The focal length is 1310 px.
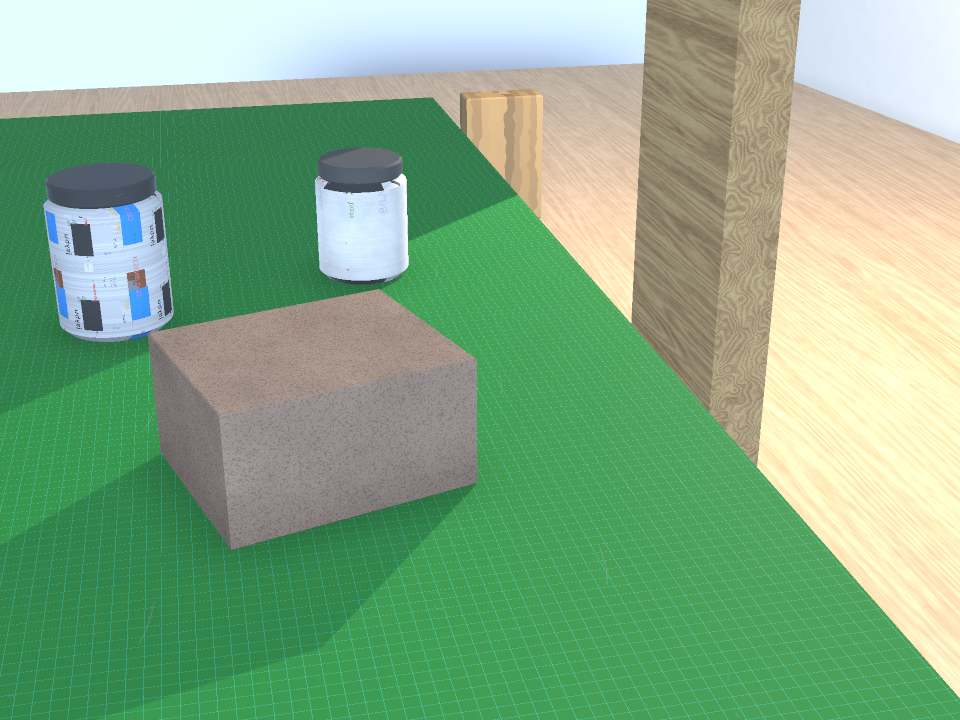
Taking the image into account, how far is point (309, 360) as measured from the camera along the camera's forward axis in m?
0.79

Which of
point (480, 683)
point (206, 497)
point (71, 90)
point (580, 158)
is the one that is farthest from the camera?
point (71, 90)

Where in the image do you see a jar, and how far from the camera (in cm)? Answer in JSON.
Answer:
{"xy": [108, 251], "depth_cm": 99.8}

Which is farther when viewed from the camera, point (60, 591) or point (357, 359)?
point (357, 359)

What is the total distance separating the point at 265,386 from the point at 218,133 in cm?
97.1

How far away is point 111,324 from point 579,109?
3934 millimetres

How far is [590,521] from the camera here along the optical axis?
30.72 inches

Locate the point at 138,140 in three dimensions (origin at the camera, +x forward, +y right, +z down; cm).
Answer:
(162.0, -42.1, -27.1)

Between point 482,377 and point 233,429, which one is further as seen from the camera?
point 482,377

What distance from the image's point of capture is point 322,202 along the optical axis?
1131mm

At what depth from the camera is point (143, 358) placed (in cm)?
100.3

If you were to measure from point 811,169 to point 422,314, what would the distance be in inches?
125.78

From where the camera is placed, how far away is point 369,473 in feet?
2.56

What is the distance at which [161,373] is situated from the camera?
0.81 m

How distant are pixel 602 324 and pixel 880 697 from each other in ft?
1.59

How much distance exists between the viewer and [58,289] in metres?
1.03

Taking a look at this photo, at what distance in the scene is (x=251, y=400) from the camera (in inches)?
28.91

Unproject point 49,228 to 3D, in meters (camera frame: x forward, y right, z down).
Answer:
(1.008, -0.330, -0.101)
